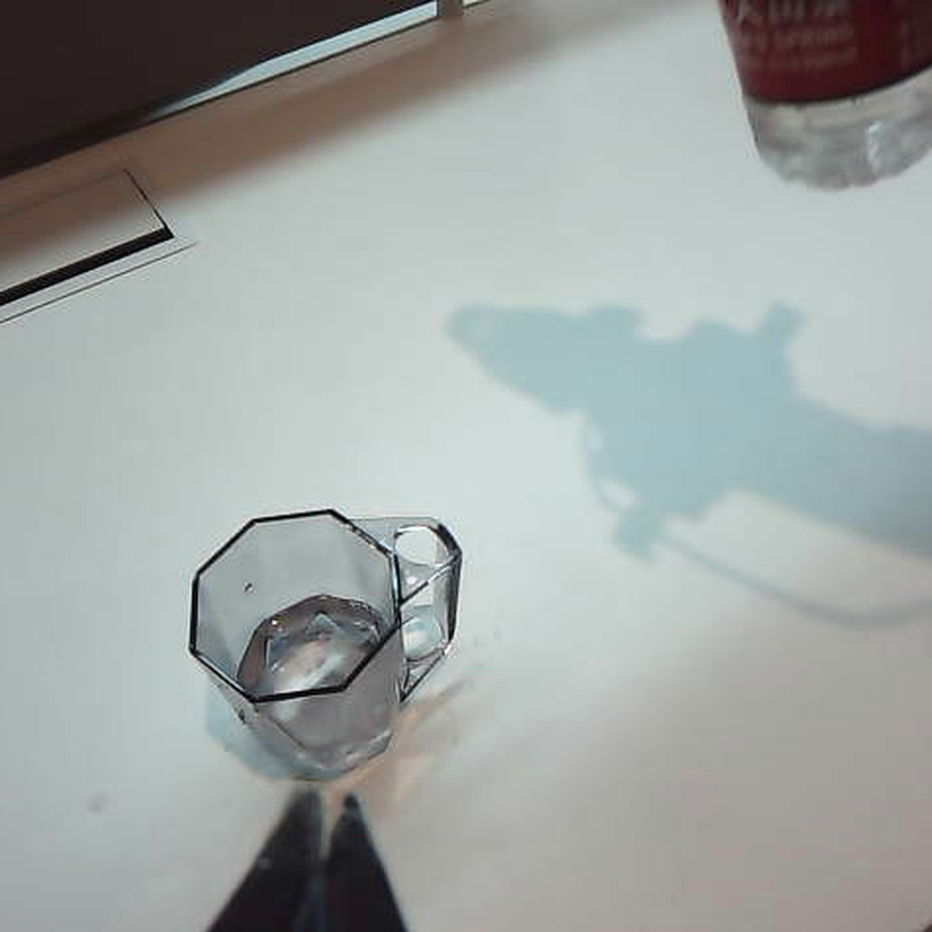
In the wrist-mounted camera's picture, how far above or below the tool's aim does the bottle near [850, 79] appear? Report lengths in centimeters. Positive means up.

5.1

Side offset from my fingertips to the bottle near [850, 79]? Report lengths in centimeters. Positive means left.

-14.6

Figure out the distance from the fingertips to the mug near [324, 611]. Report lengths in centimeters.

31.4

